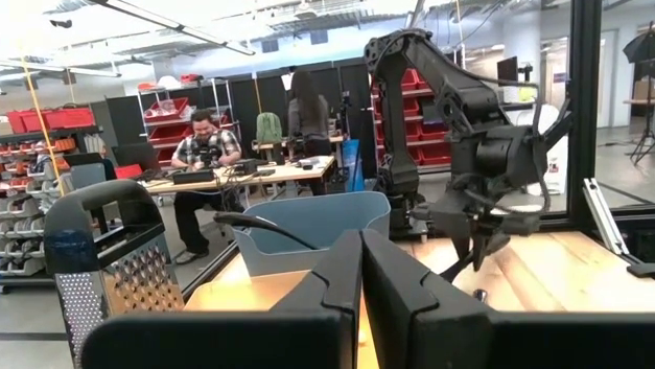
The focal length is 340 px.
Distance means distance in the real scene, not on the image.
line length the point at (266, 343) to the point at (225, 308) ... 49 cm.
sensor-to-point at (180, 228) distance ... 292 cm.
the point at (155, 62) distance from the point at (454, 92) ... 532 cm.
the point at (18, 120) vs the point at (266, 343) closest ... The point at (266, 343).
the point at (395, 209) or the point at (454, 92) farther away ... The point at (395, 209).
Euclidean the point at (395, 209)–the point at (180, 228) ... 262 cm.
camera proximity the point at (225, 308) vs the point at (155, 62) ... The point at (225, 308).
